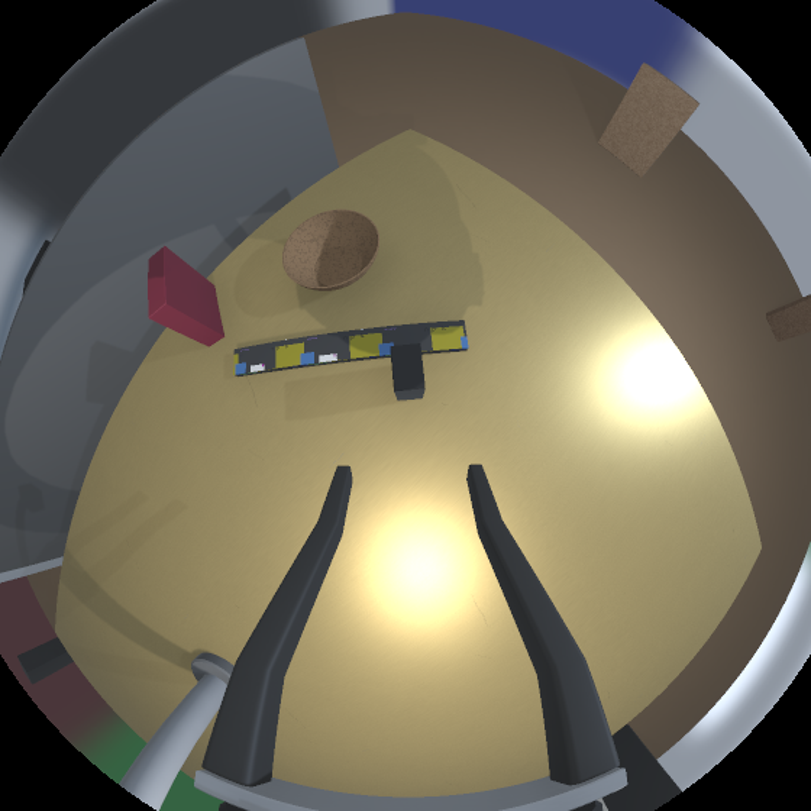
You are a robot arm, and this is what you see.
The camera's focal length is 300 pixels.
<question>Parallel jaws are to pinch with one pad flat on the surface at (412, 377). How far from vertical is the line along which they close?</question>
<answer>Roughly 0 degrees</answer>
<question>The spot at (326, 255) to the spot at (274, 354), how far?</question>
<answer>Roughly 11.4 cm</answer>
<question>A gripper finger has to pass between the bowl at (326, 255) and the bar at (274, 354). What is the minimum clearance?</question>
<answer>Roughly 3.8 cm</answer>
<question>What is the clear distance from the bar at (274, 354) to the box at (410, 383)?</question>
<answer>Roughly 0.7 cm</answer>
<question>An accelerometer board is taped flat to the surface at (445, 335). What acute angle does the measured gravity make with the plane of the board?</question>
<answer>Roughly 90 degrees</answer>
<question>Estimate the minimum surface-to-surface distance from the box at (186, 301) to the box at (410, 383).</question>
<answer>Roughly 18.4 cm</answer>
